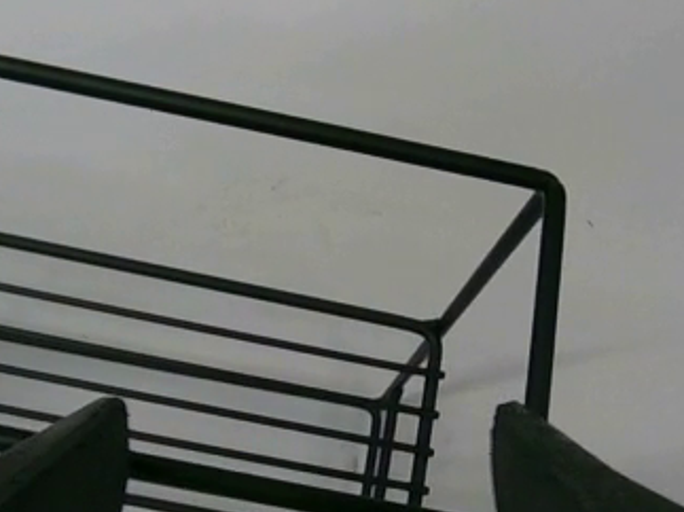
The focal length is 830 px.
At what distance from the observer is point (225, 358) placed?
41.3 cm

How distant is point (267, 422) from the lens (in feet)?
1.309

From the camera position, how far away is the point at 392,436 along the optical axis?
1.314 ft

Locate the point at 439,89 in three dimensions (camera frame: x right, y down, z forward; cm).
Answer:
(5.7, -9.6, 49.1)

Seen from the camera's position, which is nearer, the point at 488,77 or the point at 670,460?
the point at 670,460

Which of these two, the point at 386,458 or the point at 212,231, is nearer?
the point at 386,458

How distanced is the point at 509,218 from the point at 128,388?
0.223m

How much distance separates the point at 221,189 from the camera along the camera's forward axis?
44.8 cm

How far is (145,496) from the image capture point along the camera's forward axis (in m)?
0.381

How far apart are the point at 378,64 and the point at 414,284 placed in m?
0.137

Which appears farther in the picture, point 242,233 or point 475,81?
point 475,81

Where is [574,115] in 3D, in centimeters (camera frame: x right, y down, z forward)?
(13.7, -8.2, 49.6)

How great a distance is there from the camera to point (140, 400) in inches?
15.62

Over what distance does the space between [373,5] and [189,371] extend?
0.249 meters

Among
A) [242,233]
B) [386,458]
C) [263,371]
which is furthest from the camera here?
[242,233]

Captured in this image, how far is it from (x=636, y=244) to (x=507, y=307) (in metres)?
0.088

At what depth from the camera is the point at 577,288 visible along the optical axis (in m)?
0.453

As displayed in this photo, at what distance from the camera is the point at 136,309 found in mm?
416

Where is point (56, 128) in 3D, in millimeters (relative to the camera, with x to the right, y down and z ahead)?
(-153, -68, 450)

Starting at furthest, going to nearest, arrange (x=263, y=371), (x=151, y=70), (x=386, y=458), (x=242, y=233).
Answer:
(x=151, y=70) > (x=242, y=233) > (x=263, y=371) > (x=386, y=458)

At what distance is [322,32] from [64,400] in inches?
10.05

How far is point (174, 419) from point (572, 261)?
9.04 inches

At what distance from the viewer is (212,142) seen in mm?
459
